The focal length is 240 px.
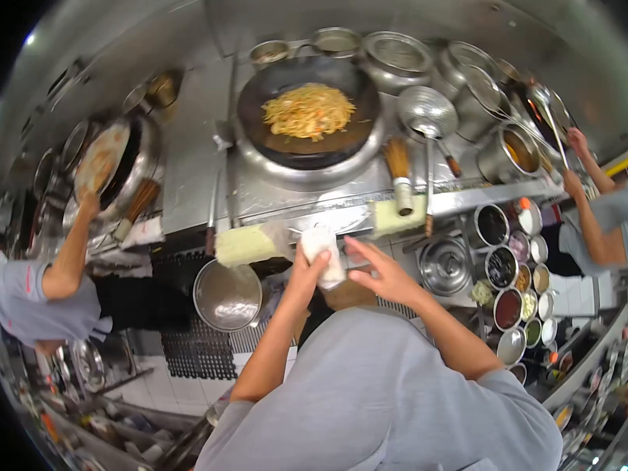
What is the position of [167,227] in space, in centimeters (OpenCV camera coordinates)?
(-54.3, -3.0, 77.0)

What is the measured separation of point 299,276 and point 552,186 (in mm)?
1248

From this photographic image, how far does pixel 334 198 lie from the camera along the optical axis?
32.43 inches

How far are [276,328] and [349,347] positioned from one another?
140 millimetres

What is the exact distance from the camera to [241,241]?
0.725 m

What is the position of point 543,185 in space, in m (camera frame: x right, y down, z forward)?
(1.077, -0.244, 0.730)

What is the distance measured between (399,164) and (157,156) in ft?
3.441

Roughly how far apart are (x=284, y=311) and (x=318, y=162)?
0.455m

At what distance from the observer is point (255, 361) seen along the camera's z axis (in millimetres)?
398

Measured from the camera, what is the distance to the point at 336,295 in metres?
1.447

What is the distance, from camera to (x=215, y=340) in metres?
1.496

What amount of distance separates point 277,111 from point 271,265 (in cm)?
62.8

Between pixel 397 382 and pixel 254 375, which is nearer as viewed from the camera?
pixel 397 382

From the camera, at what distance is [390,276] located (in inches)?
15.37

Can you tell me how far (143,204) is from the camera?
0.805 meters

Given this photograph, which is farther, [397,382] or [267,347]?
[267,347]

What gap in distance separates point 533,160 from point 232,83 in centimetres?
135.2

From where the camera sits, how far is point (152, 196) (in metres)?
0.844

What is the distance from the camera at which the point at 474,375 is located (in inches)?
11.84

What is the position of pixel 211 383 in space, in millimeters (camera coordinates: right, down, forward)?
(-796, 1083, 1429)
